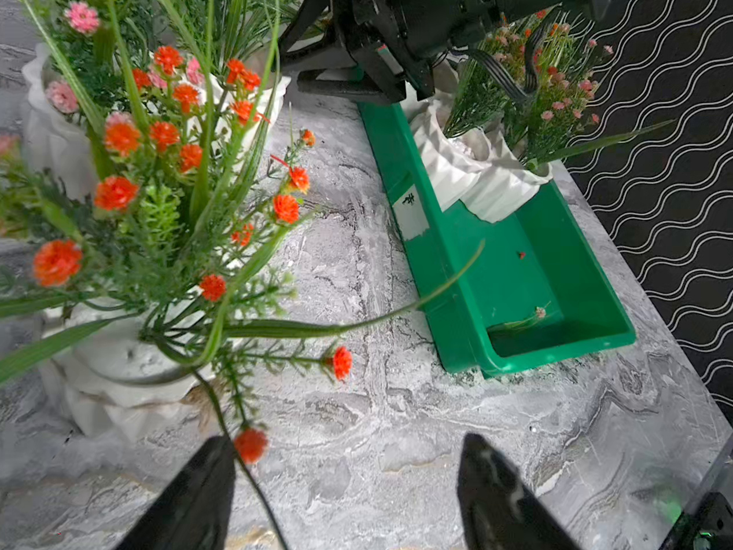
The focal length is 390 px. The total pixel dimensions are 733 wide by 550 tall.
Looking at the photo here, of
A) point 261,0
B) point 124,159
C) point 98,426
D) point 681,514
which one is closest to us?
point 124,159

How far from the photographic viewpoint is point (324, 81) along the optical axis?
27.6 cm

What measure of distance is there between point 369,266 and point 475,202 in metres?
0.183

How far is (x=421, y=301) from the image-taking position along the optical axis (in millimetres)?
357

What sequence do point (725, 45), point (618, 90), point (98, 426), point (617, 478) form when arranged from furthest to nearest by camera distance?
point (618, 90) > point (725, 45) > point (617, 478) > point (98, 426)

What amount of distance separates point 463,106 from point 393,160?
0.273ft

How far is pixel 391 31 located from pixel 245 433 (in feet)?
0.721

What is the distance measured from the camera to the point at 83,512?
0.630ft

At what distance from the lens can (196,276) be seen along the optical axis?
0.441 ft

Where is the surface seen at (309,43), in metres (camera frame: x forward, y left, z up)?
(0.249, 0.038, 0.146)

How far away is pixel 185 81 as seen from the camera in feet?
0.428

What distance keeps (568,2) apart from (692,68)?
0.579 metres

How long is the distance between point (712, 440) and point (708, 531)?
0.167m

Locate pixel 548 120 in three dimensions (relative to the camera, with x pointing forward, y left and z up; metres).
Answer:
(0.392, -0.184, 0.148)

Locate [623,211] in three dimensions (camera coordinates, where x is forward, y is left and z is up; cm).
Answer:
(70.4, -45.6, 10.9)

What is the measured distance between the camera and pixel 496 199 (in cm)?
45.6

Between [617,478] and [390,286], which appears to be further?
[617,478]

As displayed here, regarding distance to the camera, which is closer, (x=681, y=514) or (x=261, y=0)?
(x=261, y=0)

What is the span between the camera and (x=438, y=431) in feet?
1.059

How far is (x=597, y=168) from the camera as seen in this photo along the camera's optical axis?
72.9cm

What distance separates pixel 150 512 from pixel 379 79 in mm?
259

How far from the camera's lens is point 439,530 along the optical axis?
0.947 feet

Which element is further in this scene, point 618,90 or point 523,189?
point 618,90
